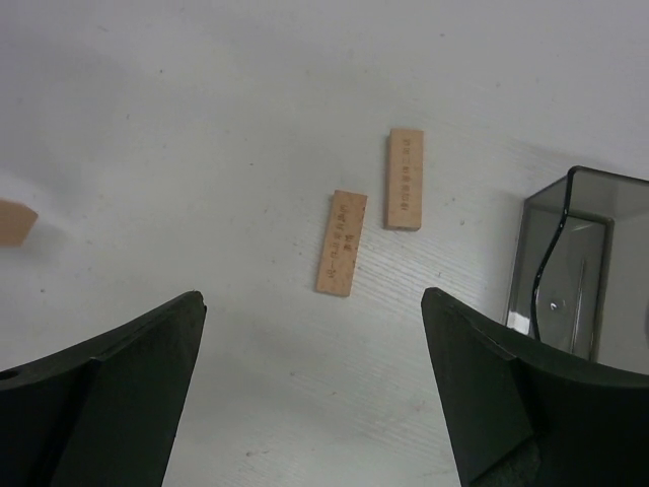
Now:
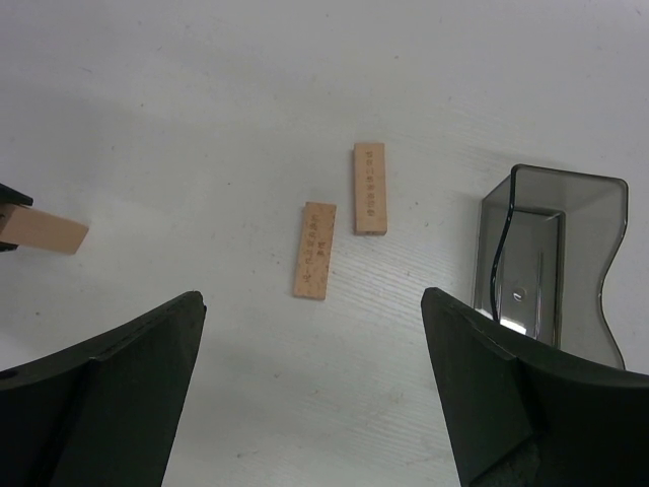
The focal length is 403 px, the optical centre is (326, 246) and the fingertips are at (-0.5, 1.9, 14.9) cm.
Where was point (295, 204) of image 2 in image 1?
[323, 191]
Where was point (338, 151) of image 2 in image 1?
[372, 136]
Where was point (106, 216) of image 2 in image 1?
[118, 191]
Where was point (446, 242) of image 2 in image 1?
[482, 244]
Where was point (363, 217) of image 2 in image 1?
[395, 211]
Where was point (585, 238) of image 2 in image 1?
[637, 251]
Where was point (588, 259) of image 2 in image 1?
[639, 274]
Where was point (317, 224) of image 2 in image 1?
[346, 215]
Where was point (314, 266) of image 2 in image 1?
[340, 261]
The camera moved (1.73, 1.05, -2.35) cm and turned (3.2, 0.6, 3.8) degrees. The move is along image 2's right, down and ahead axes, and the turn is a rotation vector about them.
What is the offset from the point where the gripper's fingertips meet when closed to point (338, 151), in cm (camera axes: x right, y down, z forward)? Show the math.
In image 1: (372, 136)
Lens distortion: small
Without the rotation = (372, 136) rotated by (-3.2, -0.6, -3.8) degrees = (361, 157)
Parallax in x = 361 − 338 = 23 px
Pixels from centre = 361 − 326 = 35 px
Depth = (focal length × move right − pixels from centre × move ahead) / parallax = (403 × 1.73 − 35 × (-2.35)) / 23 = (697.19 − (-82.25)) / 23 = 779.44 / 23 = 33.9 cm
Right of the camera = (x − centre x) × depth / focal length = (338 − 326) × 33.9 / 403 = 1.0 cm
Down from the camera = (y − centre y) × depth / focal length = (151 − 246) × 33.9 / 403 = -8.0 cm
From the fingertips = (right, down, depth) − fingertips = (1.0, -8.0, 33.9) − (-0.5, 1.9, 14.9) = (1.5, -9.9, 19.0) cm
Is that point where the fingertips would close? no
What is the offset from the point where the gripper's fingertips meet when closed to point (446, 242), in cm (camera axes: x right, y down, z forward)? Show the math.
In image 1: (482, 244)
Lens distortion: small
Without the rotation = (482, 244) rotated by (-3.2, -0.6, -3.8) degrees = (478, 256)
Parallax in x = 478 − 446 = 32 px
Pixels from centre = 478 − 326 = 152 px
Depth = (focal length × move right − pixels from centre × move ahead) / parallax = (403 × 1.73 − 152 × (-2.35)) / 32 = (697.19 − (-357.2)) / 32 = 1054.39 / 32 = 32.9 cm
Right of the camera = (x − centre x) × depth / focal length = (446 − 326) × 32.9 / 403 = 9.8 cm
Down from the camera = (y − centre y) × depth / focal length = (242 − 246) × 32.9 / 403 = -0.3 cm
From the fingertips = (right, down, depth) − fingertips = (9.8, -0.3, 32.9) − (-0.5, 1.9, 14.9) = (10.3, -2.2, 18.0) cm
Is that point where the fingertips would close? no
